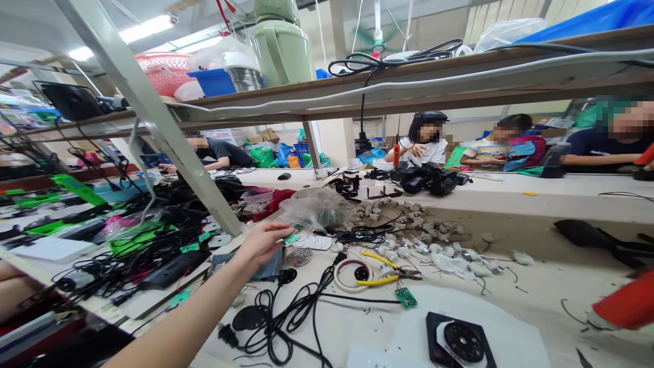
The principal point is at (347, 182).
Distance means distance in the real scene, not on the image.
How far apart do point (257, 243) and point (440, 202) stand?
0.699 meters

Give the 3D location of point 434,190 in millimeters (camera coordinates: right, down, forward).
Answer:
(421, 53, 786)

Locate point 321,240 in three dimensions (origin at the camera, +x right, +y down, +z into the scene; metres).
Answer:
(-0.083, 0.243, 0.506)

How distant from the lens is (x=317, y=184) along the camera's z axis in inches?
40.37

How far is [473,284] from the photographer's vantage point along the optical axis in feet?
1.186

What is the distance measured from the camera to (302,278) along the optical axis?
39.8cm

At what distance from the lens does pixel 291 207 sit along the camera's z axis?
51.8cm

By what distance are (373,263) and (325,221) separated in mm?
227

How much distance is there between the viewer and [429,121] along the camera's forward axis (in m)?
1.106

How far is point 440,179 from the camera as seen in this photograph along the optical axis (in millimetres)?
771

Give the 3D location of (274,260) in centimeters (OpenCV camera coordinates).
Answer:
(-20.2, 28.6, 44.6)

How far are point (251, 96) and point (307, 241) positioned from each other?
50.9cm

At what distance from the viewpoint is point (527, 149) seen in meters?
1.679

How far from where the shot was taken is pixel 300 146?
2.673 m

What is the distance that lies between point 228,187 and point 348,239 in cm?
86.7

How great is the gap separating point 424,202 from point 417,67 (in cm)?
62.8

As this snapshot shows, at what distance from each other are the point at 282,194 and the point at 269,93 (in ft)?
2.020

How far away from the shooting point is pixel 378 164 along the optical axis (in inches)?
67.24
